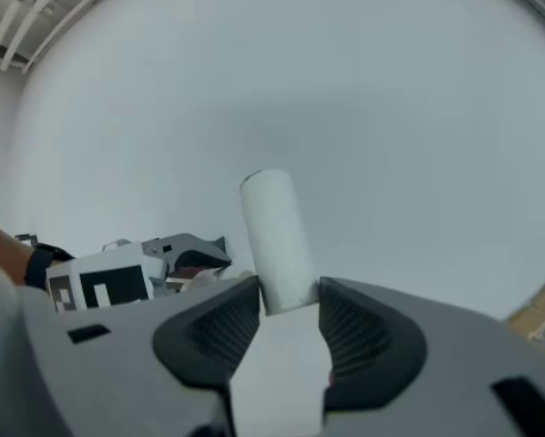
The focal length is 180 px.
How far into the scene is the white tube located at (279, 232), counting from the camera? In millimeters, please.

116 mm

Quick one: depth of the point at (150, 56)? In millimeters, please.

336 mm

Out of the point at (145, 266) and the point at (376, 180), which is closer in?

The point at (145, 266)

which is nearer, the point at (221, 161) or the point at (136, 272)

The point at (136, 272)

Assess if the point at (382, 94) is at a larger distance from the camera than the point at (213, 80).

No

What distance separates the white tube located at (279, 232) from the point at (136, 272)? In millimeters, please.

120 mm

I want to know how far the point at (221, 161) is from the point at (150, 56). In millimeters, please.

422 mm

